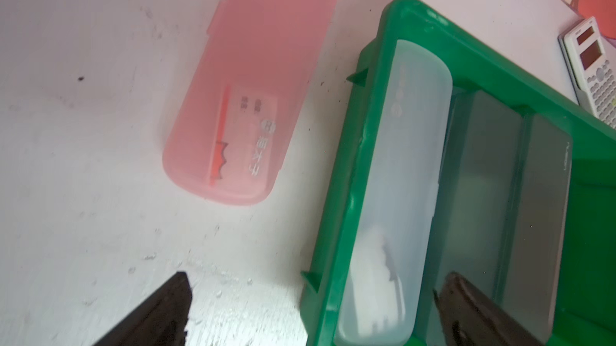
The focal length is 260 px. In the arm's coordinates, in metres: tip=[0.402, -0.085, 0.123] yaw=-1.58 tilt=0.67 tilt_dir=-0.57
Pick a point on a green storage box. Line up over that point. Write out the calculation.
Green storage box: at (589, 340)
Spot straight below the gripper: (257, 224)
Gap right in the image ≈ 0.374 m
Gap up in the image ≈ -0.147 m
Image right, in the arm's axes = (cos(yaw), sin(yaw)) = (cos(-1.58), sin(-1.58)) = (-0.009, -1.000)
Image up, in the arm's axes = (-sin(yaw), cos(yaw)) = (1.000, -0.009)
Move = gap right × image right + gap up × image up = 0.374 × (-0.009, -1.000) + (-0.147) × (1.000, -0.009) = (-0.150, -0.373) m
Target = tip + move = (0.402, -0.085) + (-0.150, -0.373) = (0.252, -0.458) m
Length of the move = √((-0.150)² + (-0.373)²) = 0.402 m
Already lined up (within 0.02 m)? 0.402 ≥ 0.02, so no
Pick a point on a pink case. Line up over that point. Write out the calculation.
Pink case: at (234, 124)
Spot straight below the gripper: (257, 224)
Gap right in the image ≈ -0.021 m
Gap up in the image ≈ 0.068 m
Image right, in the arm's axes = (cos(yaw), sin(yaw)) = (cos(-1.58), sin(-1.58)) = (-0.009, -1.000)
Image up, in the arm's axes = (-sin(yaw), cos(yaw)) = (1.000, -0.009)
Move = gap right × image right + gap up × image up = -0.021 × (-0.009, -1.000) + 0.068 × (1.000, -0.009) = (0.068, 0.020) m
Target = tip + move = (0.402, -0.085) + (0.068, 0.020) = (0.470, -0.065) m
Length of the move = √(0.068² + 0.020²) = 0.071 m
Already lined up (within 0.02 m)? 0.071 ≥ 0.02, so no
